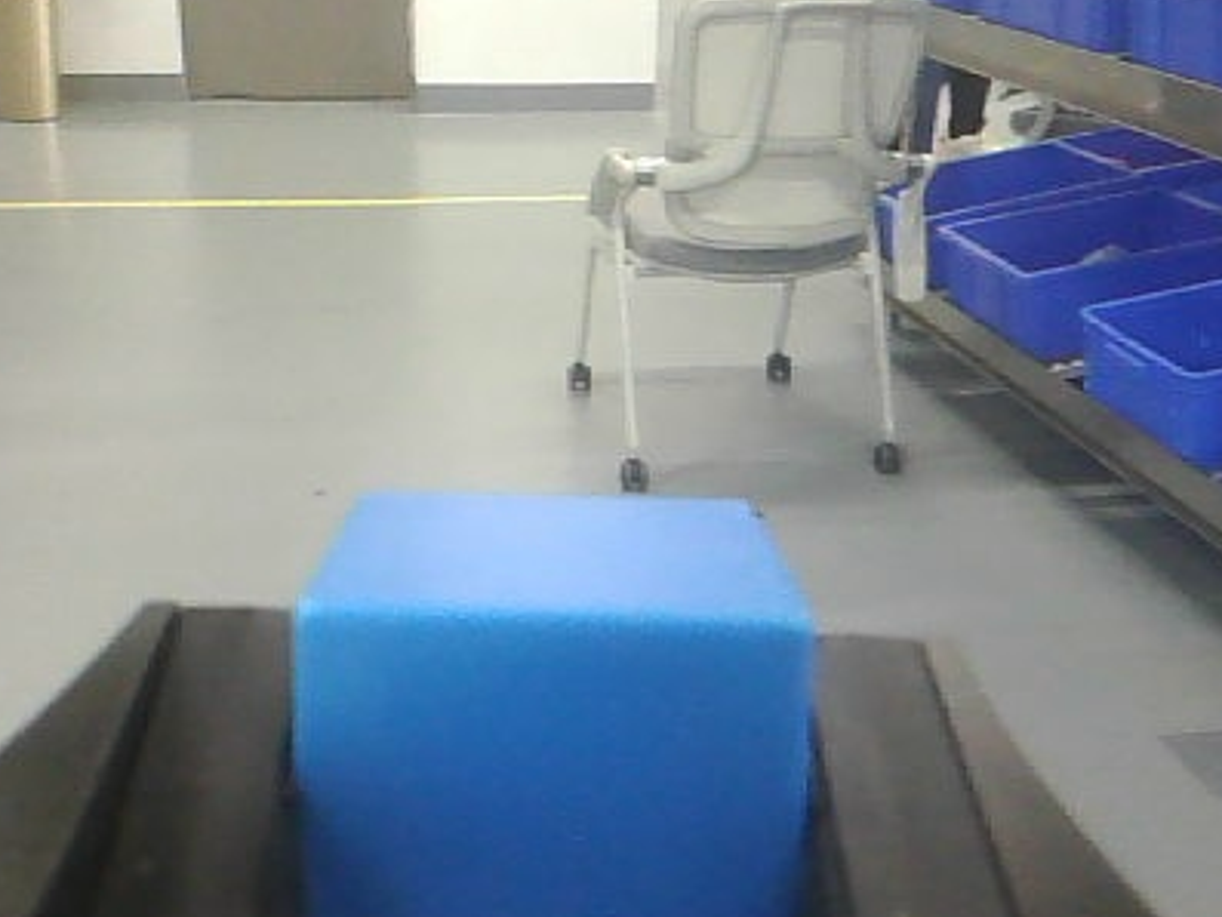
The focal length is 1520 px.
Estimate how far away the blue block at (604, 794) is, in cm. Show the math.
Physical size ≈ 3.1 cm
Opposite edges: (301, 786), (809, 800)
Size in the image = √((809 − 301)² + (800 − 786)²) = 508 px
Distance = focal length × physical size / size in the image = 1520 × 3.1 / 508 = 9.3 cm
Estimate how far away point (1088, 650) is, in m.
2.124
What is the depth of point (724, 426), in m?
2.862
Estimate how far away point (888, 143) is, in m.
2.474
